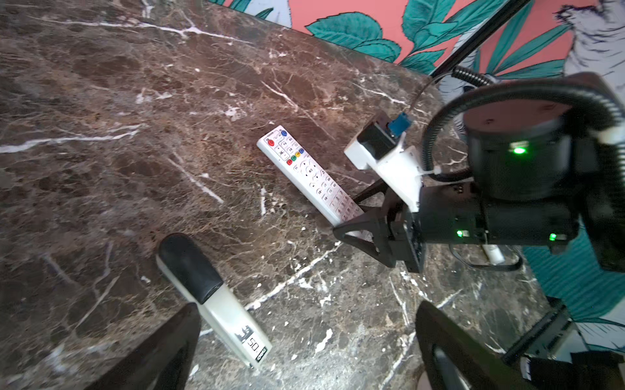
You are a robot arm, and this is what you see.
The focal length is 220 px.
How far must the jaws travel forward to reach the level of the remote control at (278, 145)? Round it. 0.22 metres in the pointing direction.
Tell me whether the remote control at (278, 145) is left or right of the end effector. Going by the photo, left.
